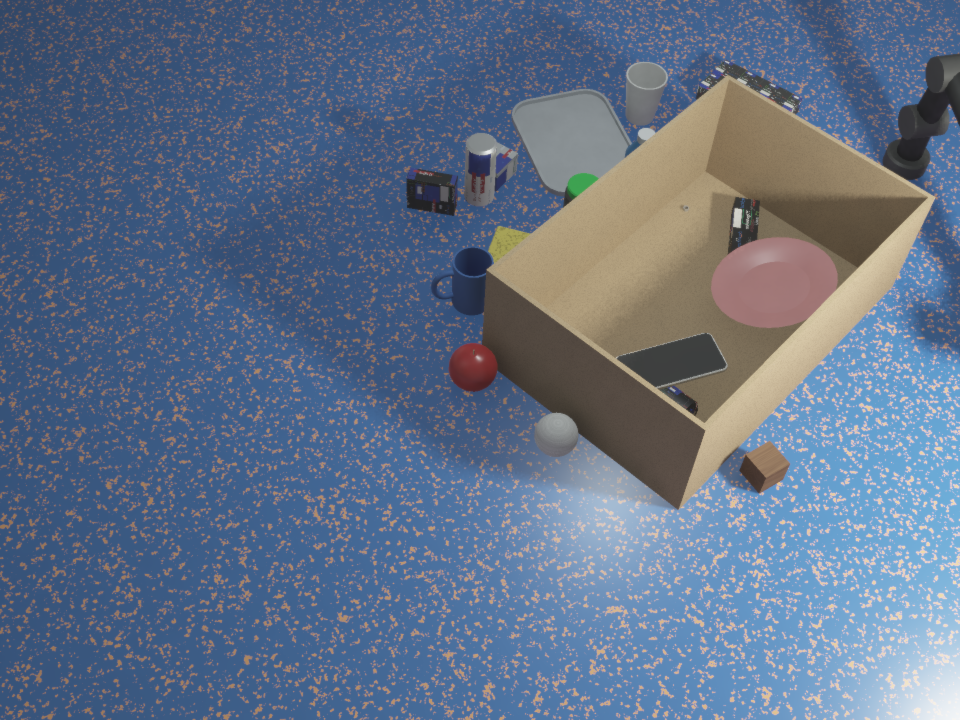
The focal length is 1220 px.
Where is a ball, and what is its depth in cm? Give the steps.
Position in the image: (556, 434)
Edges: (534, 435), (577, 435)
Apparent size = 577 − 534 = 43 px
Real size ≈ 6.4 cm
Depth = focal length × real size / apparent size = 1220 × 6.4 / 43 = 181.6 cm
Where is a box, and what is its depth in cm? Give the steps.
Position in the image: (432, 191)
Edges: (406, 187), (456, 195)
Apparent size = √((456 − 406)² + (195 − 187)²) = 51 px
Real size ≈ 8.9 cm
Depth = focal length × real size / apparent size = 1220 × 8.9 / 51 = 212.9 cm
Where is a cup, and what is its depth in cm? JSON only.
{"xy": [644, 91], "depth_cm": 221.5}
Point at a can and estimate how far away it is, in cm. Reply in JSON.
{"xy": [480, 169], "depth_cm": 208.2}
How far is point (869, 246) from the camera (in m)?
2.06
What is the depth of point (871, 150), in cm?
227.8
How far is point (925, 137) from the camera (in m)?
2.17
